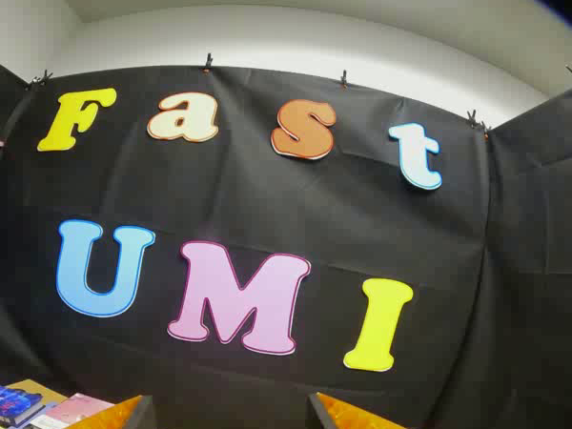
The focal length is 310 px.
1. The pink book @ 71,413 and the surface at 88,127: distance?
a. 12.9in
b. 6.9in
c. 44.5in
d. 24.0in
c.
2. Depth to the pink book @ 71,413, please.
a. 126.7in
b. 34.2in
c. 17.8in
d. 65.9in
c.
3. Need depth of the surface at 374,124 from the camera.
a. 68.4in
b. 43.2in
b.
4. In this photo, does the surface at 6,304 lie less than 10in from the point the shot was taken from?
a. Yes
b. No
b.
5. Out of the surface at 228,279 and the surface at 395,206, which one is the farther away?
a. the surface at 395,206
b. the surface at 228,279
a.
